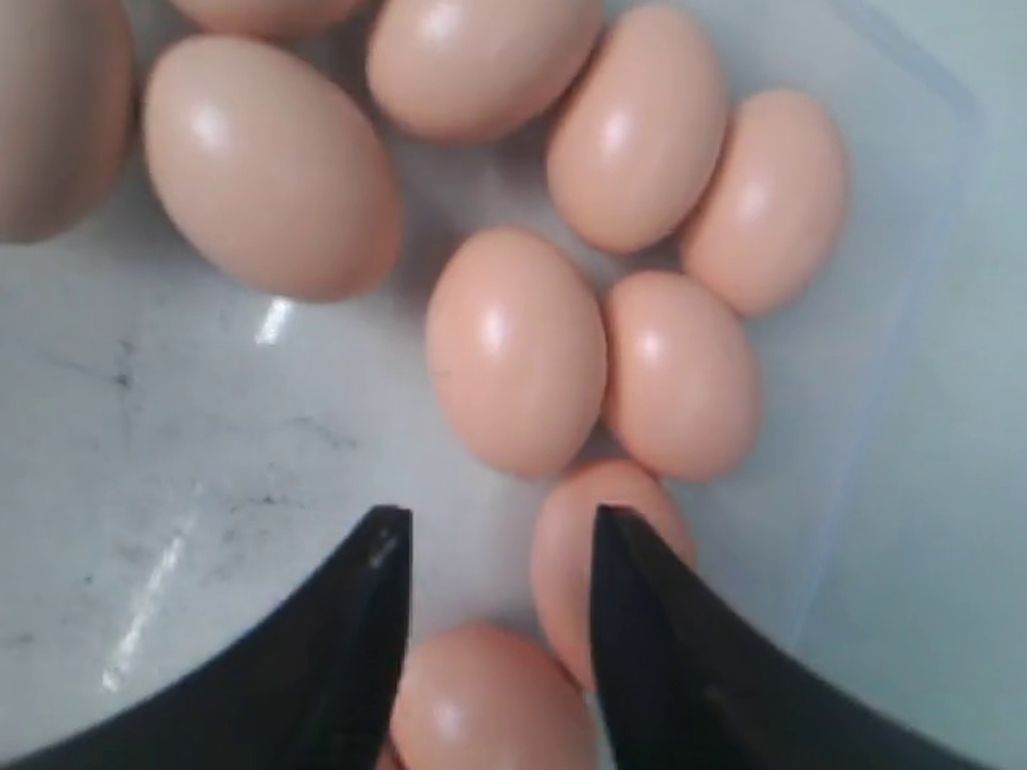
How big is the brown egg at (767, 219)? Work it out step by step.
Physical size ≈ 5.4 cm
Edge pixels: (732, 305), (817, 102)
Size in pixels = √((817 - 732)² + (305 - 102)²) = 220 px
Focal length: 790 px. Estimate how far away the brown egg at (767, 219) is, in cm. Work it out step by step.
Distance = focal length × physical size / size in pixels = 790 × 5.4 / 220 = 19.4 cm
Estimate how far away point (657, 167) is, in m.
0.18
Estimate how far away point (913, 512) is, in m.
0.28
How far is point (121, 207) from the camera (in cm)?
18.1
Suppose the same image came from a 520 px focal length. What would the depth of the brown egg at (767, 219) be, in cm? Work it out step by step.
Distance = focal length × physical size / size in pixels = 520 × 5.4 / 220 = 12.8 cm
